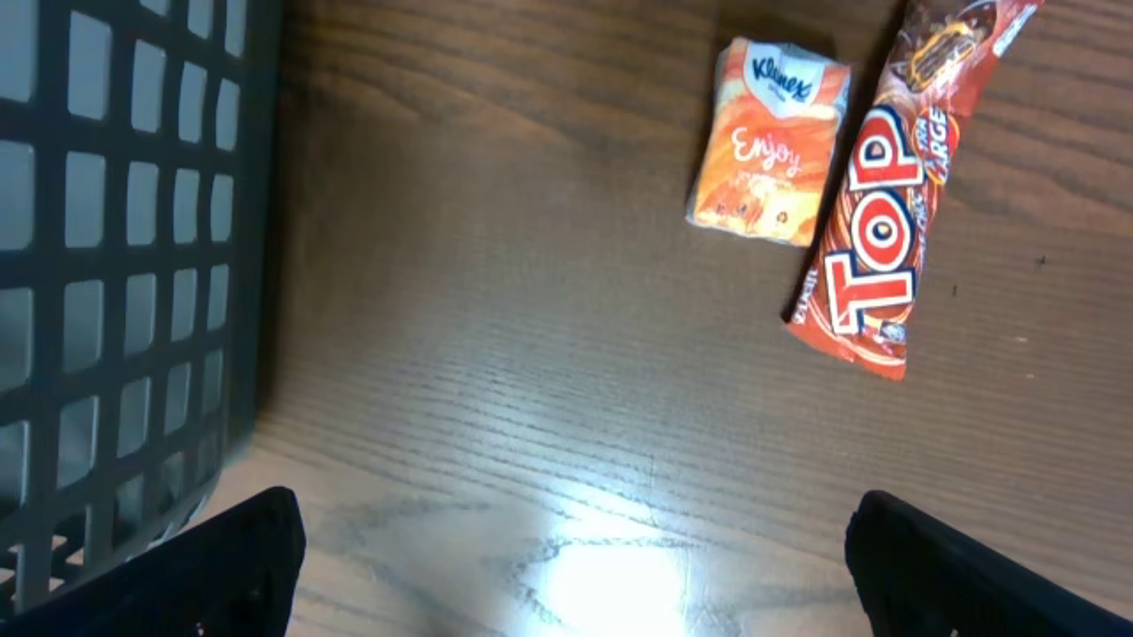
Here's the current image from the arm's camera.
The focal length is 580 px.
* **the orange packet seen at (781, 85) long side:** 7.6 centimeters
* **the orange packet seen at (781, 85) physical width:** 4.9 centimeters
